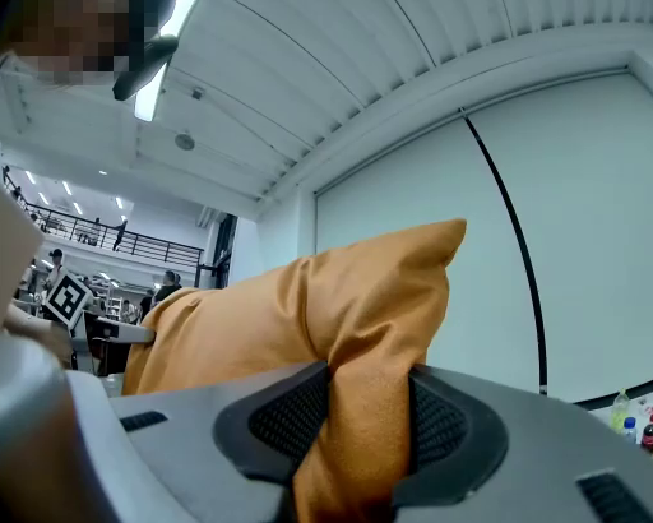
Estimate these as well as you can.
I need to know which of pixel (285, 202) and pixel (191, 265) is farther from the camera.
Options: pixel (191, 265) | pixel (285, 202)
pixel (191, 265)

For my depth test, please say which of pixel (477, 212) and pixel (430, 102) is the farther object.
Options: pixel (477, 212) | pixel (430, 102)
pixel (430, 102)

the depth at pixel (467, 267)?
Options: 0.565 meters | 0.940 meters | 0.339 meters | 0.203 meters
0.940 meters

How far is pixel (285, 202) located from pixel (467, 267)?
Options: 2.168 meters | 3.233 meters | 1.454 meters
2.168 meters

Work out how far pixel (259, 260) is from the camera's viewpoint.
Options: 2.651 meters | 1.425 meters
2.651 meters

